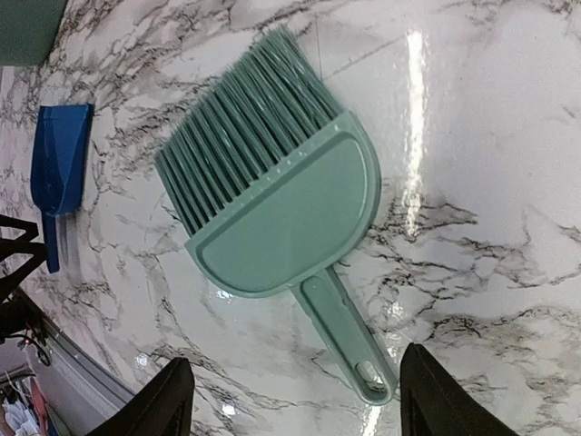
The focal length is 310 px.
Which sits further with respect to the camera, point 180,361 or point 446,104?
point 446,104

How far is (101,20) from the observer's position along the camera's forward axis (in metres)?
0.225

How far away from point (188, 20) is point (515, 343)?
0.262m

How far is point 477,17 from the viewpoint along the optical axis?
10.0cm

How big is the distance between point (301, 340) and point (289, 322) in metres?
0.012

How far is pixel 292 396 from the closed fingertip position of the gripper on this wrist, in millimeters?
97

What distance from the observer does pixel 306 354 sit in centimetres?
16.2

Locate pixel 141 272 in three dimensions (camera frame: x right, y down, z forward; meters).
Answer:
(-0.110, 0.044, 0.224)

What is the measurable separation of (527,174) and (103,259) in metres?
0.309

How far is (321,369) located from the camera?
0.521 feet

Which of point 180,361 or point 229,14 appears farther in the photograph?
point 229,14

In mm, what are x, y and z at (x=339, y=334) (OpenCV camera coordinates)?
(28, 60, 149)

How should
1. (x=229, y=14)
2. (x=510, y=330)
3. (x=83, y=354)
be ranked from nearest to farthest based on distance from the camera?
(x=510, y=330)
(x=229, y=14)
(x=83, y=354)

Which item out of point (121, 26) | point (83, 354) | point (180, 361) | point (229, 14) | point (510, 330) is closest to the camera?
point (180, 361)

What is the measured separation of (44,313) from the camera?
389mm

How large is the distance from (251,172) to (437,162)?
0.296 feet

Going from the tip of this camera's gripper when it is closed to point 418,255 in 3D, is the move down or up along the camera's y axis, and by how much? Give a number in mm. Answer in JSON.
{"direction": "up", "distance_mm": 34}

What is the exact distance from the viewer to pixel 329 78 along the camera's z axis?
13.7 cm

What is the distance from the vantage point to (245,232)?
0.545 feet

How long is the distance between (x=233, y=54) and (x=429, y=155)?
118 millimetres

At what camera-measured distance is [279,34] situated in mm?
146

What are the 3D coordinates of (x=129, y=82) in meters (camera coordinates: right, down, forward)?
(-0.119, -0.103, 0.208)

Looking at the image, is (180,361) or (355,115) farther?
(355,115)

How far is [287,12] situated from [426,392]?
0.177 meters

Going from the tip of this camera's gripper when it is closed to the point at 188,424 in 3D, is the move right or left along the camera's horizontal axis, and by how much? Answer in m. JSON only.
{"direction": "left", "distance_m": 0.032}

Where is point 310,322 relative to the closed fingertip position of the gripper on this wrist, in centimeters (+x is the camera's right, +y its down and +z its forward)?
(1.3, 0.4, 6.5)

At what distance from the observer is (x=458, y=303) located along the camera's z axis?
122mm
